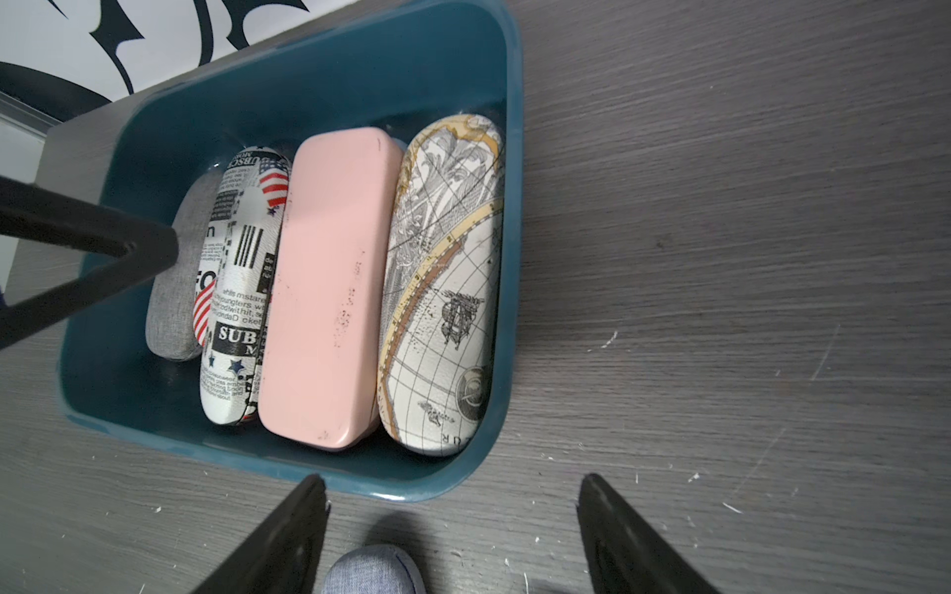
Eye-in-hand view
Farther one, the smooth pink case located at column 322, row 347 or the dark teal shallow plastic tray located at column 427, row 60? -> The dark teal shallow plastic tray
